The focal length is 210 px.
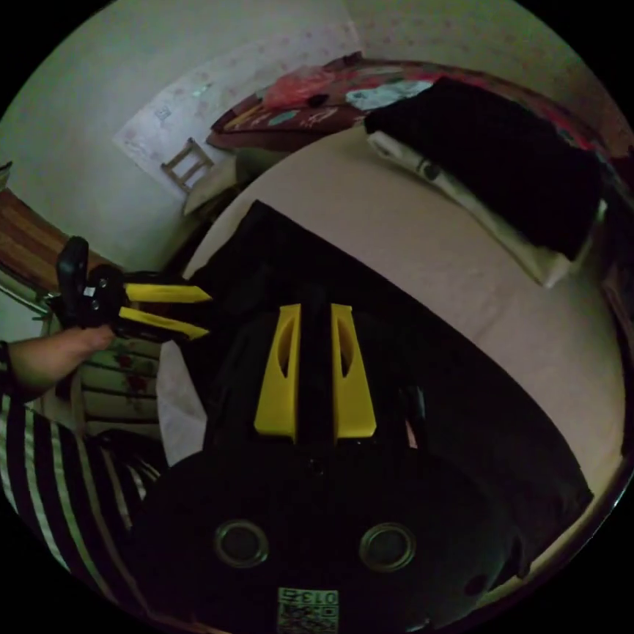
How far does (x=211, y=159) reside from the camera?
4.953 feet

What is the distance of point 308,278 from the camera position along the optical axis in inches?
12.81

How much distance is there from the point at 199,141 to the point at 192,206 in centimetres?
75.5

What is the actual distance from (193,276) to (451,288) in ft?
1.726

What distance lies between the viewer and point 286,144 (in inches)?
36.65

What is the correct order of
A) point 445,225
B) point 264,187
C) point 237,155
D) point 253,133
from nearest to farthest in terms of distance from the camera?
point 445,225 < point 264,187 < point 253,133 < point 237,155

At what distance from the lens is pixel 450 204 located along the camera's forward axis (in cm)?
28.9

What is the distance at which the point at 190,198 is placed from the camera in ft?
4.689

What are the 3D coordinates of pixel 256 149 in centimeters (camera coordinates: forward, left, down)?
(119.8, 45.8, -125.8)

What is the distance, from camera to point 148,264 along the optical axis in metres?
1.885

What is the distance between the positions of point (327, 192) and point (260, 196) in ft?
0.644

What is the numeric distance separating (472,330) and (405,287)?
113mm

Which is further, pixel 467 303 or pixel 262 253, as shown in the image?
pixel 262 253

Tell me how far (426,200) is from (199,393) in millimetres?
549

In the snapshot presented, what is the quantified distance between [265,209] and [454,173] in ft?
1.268

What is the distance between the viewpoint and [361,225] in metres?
0.333

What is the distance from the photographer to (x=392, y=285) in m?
0.279

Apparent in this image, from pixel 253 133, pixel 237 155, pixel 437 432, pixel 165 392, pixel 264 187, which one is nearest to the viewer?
pixel 437 432

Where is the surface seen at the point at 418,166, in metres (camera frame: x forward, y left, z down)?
(0.290, -0.188, -0.275)

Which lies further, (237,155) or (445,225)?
(237,155)

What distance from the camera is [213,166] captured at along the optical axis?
150.1 cm

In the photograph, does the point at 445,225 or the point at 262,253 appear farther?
the point at 262,253

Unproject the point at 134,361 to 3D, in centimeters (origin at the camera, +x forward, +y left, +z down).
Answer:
(95.5, 113.2, 28.7)
